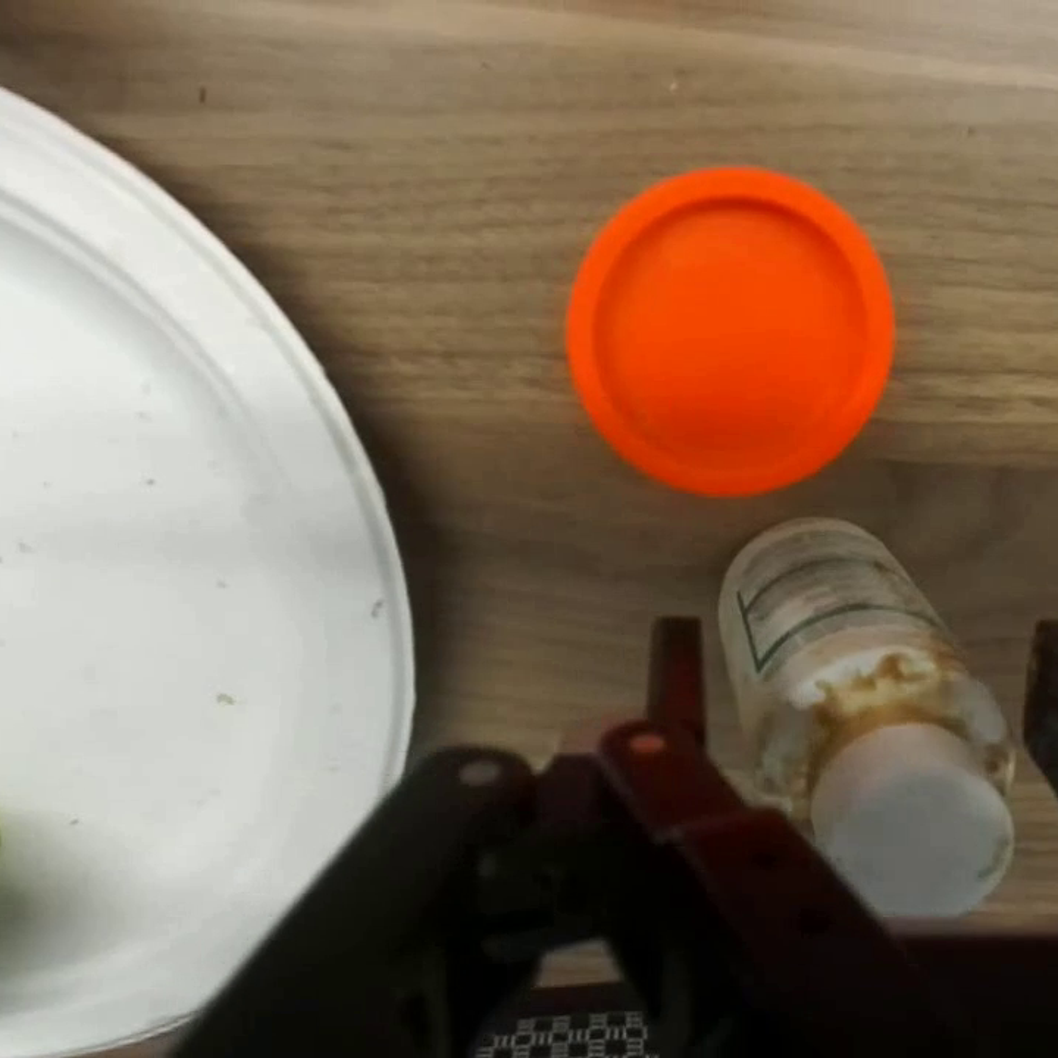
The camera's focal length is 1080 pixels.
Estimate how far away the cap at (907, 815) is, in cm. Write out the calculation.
Actual span ≈ 2.8 cm
Opposite edges: (856, 739), (969, 909)
Span in the image = √((969 - 856)² + (909 - 739)²) = 204 px
Depth = focal length · actual span / span in the image = 1080 · 2.8 / 204 = 14.8 cm
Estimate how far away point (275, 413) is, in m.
0.201
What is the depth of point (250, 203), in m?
0.210
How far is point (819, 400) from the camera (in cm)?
17.2
